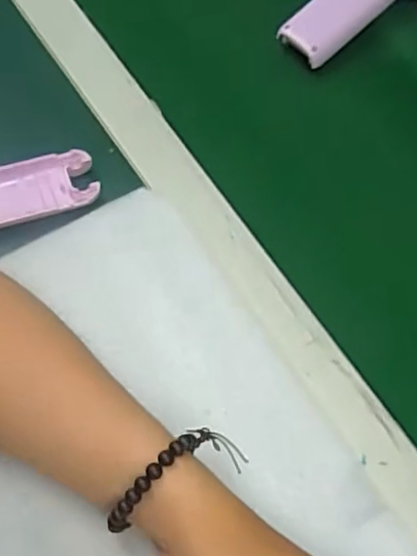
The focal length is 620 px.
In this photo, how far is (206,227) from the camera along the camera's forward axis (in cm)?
42.5

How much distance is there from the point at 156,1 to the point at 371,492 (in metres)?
1.413

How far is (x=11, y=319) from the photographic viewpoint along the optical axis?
0.307 m

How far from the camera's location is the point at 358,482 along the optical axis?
0.357 m

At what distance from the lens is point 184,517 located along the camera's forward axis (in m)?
0.273

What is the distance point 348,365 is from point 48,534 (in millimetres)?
213

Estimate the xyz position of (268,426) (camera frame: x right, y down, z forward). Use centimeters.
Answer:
(3.5, 8.9, 36.4)

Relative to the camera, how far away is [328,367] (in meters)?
0.395

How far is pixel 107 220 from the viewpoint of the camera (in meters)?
0.424

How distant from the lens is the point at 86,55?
0.515 m

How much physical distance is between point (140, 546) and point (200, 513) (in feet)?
0.242

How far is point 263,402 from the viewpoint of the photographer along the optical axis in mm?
372

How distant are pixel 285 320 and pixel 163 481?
0.515 feet

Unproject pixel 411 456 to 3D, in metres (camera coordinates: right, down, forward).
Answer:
(0.122, 0.109, 0.375)

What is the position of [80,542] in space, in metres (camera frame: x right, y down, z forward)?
(-0.072, 0.149, 0.326)

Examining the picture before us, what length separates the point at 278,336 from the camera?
0.398 meters
